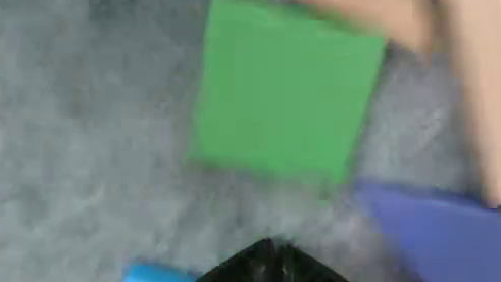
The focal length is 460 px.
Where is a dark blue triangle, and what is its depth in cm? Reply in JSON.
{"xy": [471, 252], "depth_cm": 11.9}
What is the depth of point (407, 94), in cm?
11.3
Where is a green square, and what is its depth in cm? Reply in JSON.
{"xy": [288, 82], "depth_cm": 10.3}
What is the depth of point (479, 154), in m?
0.111
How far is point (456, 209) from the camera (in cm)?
11.5
